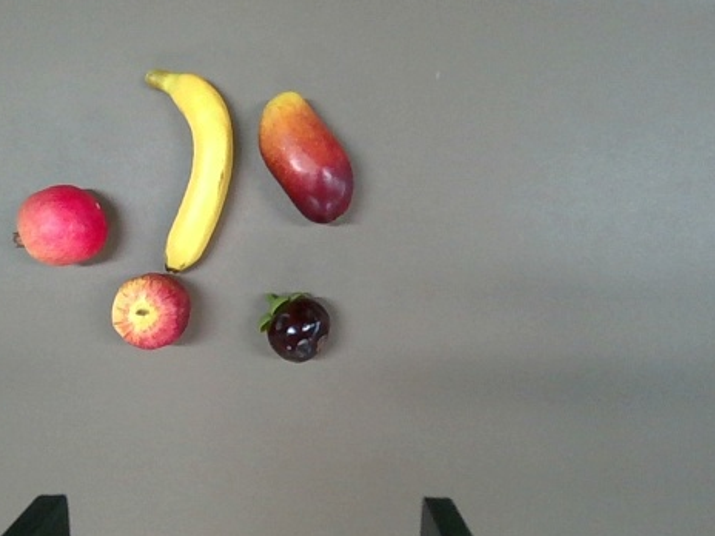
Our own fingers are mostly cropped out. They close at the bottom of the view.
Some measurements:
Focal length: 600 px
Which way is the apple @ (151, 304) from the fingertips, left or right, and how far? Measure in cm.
Should be 11cm left.
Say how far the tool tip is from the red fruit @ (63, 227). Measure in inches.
Distance is 17in.
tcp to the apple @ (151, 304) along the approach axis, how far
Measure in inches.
15in or so.
